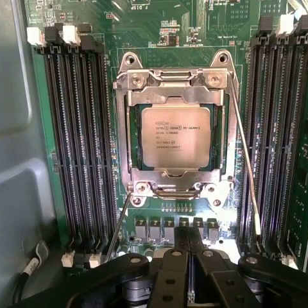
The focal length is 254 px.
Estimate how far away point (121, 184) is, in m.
0.18
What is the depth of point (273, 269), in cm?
9.2
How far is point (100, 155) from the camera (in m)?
0.17
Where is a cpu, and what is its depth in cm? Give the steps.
Position in the image: (176, 137)
Edge pixels: (141, 136), (210, 136)
Apparent size = 210 − 141 = 69 px
Actual size ≈ 4.3 cm
Distance from the camera = focal length × actual size ÷ apparent size = 254 × 4.3 ÷ 69 = 15.8 cm
